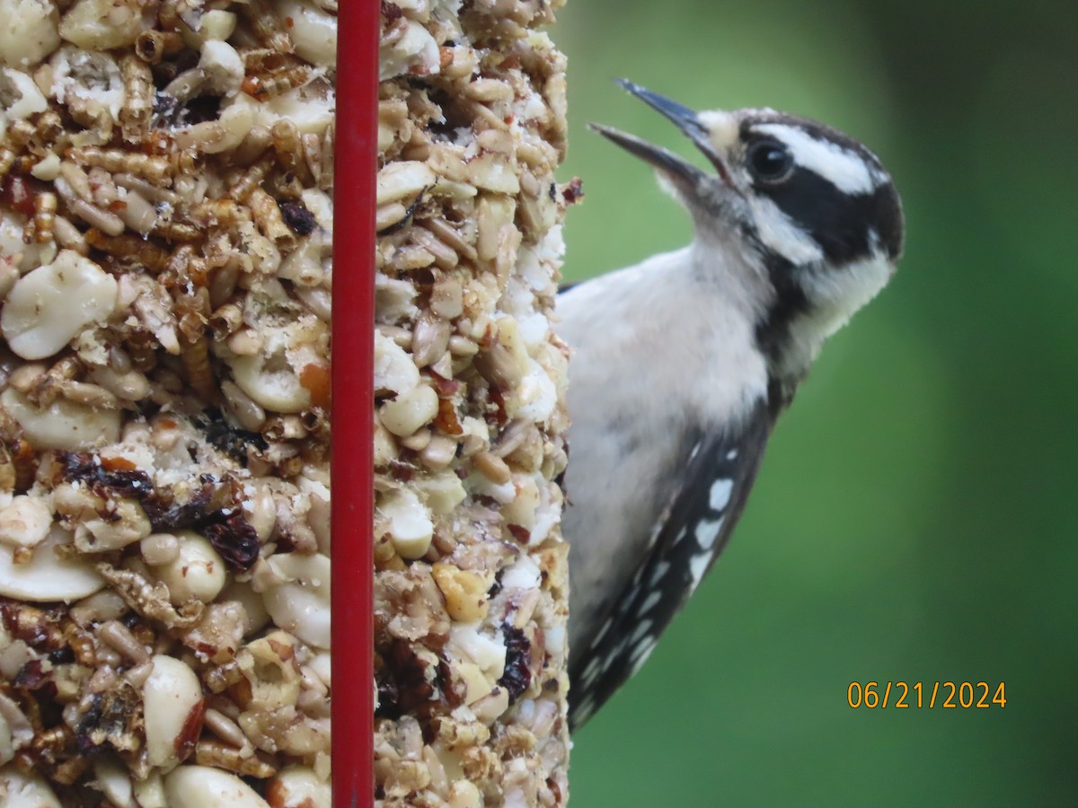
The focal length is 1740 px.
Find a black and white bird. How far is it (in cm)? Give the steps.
Location: (702, 361)
Opposite edges: (572, 722), (804, 118)
Apparent size = √((804 - 572)² + (722 - 118)²) = 647 px
Real size ≈ 9.0 cm
Depth = focal length × real size / apparent size = 1740 × 9.0 / 647 = 24.2 cm
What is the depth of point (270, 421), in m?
0.139
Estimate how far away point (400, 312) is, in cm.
14.3
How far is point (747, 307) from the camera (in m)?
0.246
